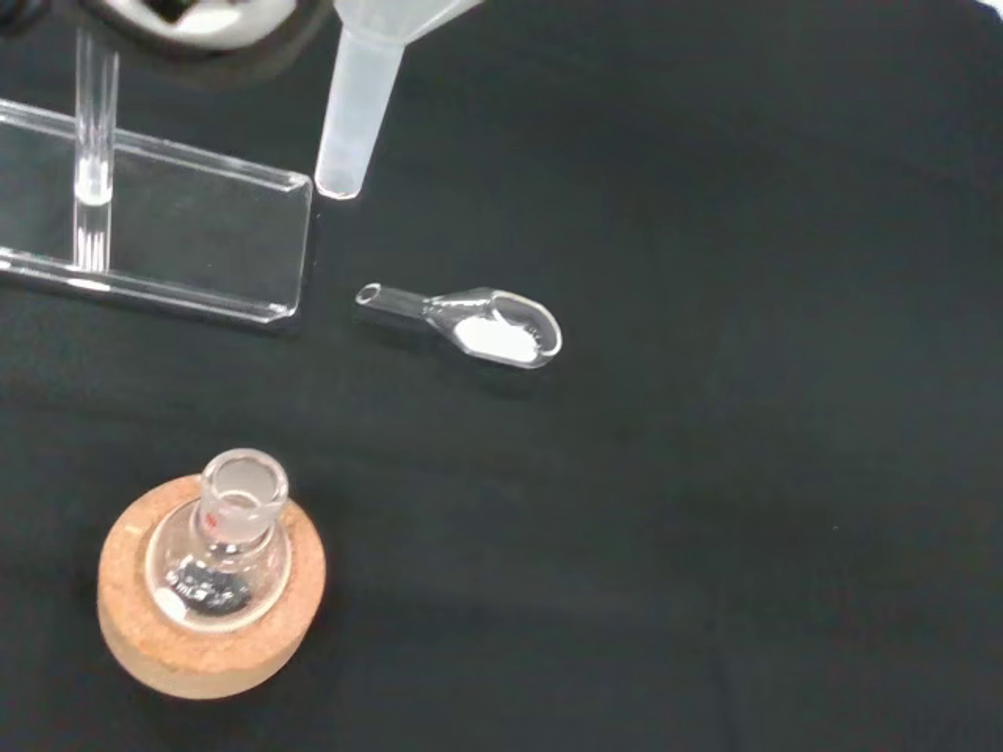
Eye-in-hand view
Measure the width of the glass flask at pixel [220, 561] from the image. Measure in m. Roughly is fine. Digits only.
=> 0.05
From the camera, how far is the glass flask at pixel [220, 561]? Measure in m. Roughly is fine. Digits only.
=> 0.33
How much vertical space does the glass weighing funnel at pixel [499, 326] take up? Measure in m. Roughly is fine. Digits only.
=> 0.02
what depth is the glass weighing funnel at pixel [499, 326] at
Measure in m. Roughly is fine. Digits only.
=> 0.49
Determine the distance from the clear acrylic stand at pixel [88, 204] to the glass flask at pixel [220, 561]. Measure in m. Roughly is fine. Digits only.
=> 0.22
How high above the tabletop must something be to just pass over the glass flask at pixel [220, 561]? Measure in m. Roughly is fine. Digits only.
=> 0.09
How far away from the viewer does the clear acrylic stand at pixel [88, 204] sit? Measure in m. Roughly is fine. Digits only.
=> 0.46
